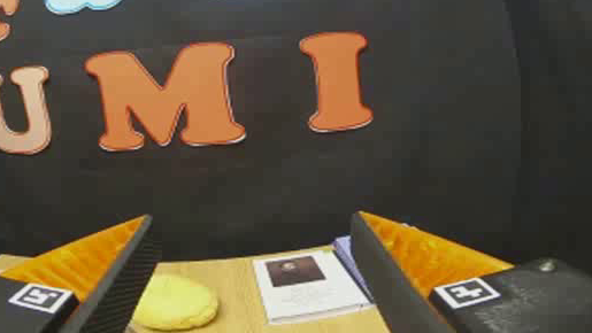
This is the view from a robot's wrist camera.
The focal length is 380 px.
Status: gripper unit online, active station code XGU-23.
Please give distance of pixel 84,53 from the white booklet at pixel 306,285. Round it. Roughly 78 cm in a straight line.
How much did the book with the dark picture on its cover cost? Can't tell from the photo.
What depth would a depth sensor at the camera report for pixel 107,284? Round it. That's 10 cm.
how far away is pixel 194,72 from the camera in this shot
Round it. It's roughly 81 cm from the lens.
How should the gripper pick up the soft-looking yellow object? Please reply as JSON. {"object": "yellow rounded object", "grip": "gentle, from both sides", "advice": "Close the jaws slowly and stop once it is held, in case it is soft."}
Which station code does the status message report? The reported station code is XGU-23.
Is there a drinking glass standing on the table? No, there isn't.
